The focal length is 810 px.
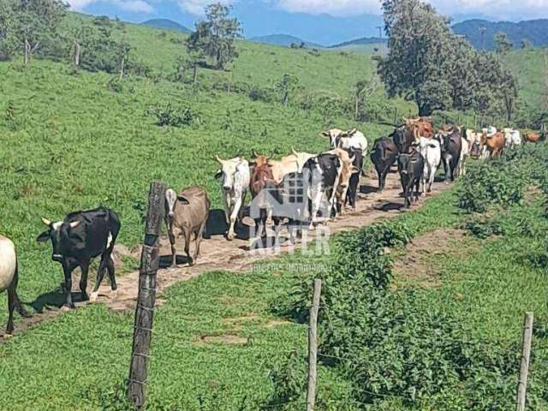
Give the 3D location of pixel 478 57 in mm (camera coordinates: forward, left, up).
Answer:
(50062, -12573, 9094)

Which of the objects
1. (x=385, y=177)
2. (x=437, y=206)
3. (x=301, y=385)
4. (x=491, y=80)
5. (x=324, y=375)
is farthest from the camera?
(x=491, y=80)

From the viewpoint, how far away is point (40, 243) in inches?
652

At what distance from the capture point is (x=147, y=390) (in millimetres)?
9352

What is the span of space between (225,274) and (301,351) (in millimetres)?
4571

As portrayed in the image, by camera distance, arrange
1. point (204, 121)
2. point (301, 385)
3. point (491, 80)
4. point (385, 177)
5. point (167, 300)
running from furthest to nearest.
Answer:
point (491, 80)
point (204, 121)
point (385, 177)
point (167, 300)
point (301, 385)

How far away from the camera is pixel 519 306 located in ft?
46.2

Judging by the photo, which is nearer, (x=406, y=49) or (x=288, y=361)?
(x=288, y=361)

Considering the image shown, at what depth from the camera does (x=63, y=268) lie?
532 inches

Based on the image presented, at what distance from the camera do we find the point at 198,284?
15008 millimetres

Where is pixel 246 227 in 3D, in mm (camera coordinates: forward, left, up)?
(20125, 689, -540)

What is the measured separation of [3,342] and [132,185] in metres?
9.91

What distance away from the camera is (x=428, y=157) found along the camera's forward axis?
2672 centimetres

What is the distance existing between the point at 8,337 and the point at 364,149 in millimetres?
18155

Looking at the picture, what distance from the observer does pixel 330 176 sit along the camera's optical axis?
20.9 metres

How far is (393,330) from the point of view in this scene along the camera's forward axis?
11.0m

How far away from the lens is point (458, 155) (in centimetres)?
3020

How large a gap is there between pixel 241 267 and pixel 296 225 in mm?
3280

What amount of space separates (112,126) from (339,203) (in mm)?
9990

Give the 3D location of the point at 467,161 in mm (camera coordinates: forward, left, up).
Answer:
(36625, -8697, 1986)

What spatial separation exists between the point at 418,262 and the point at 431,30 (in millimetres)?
31776

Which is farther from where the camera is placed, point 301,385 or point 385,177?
point 385,177

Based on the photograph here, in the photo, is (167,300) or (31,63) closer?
(167,300)
